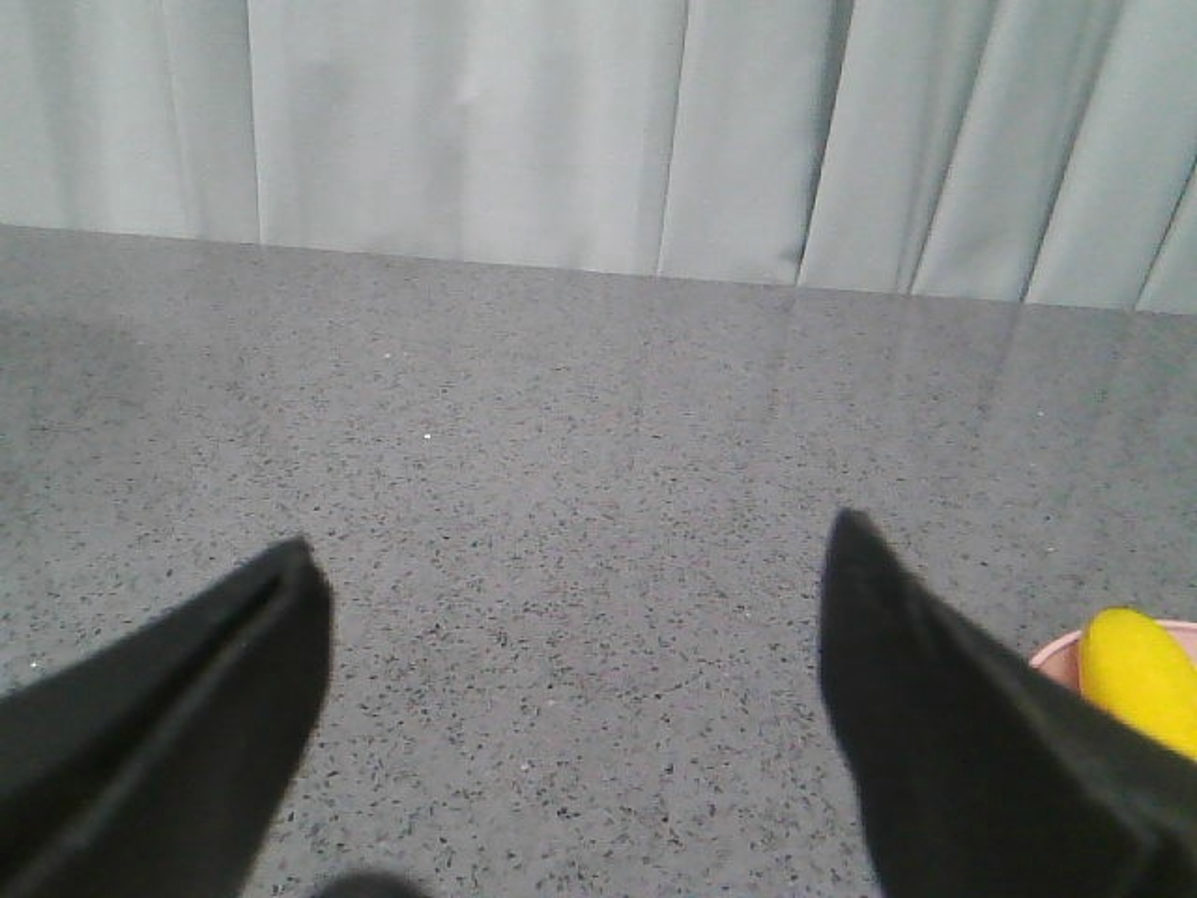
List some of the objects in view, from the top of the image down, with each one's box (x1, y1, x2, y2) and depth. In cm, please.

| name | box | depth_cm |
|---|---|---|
| white curtain | [0, 0, 1197, 312] | 69.9 |
| yellow banana | [1079, 608, 1197, 761] | 31.8 |
| pink bowl | [1031, 619, 1197, 690] | 34.7 |

